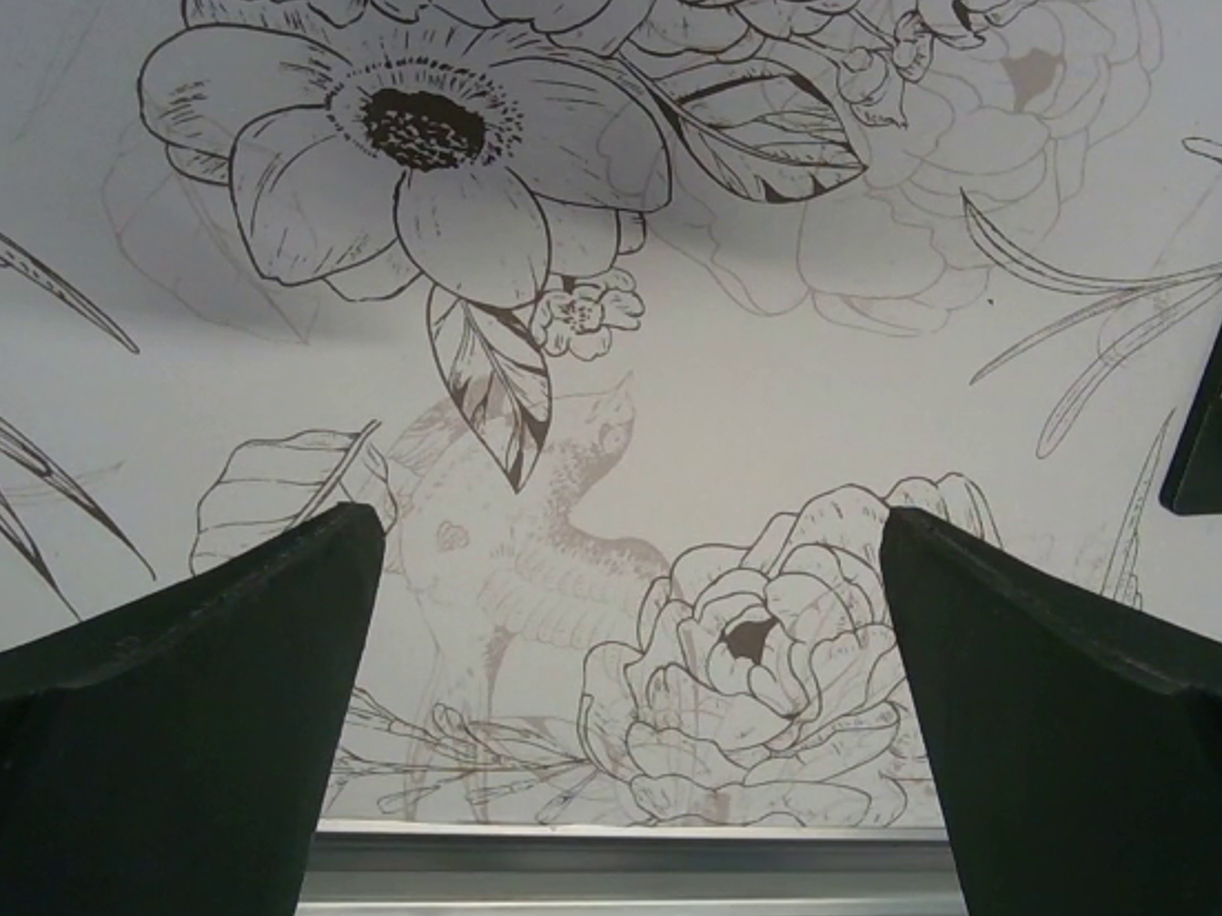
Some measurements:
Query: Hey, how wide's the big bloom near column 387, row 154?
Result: 5.7 centimeters
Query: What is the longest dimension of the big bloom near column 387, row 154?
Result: 9.7 centimeters
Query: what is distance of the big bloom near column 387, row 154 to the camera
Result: 16.9 centimeters
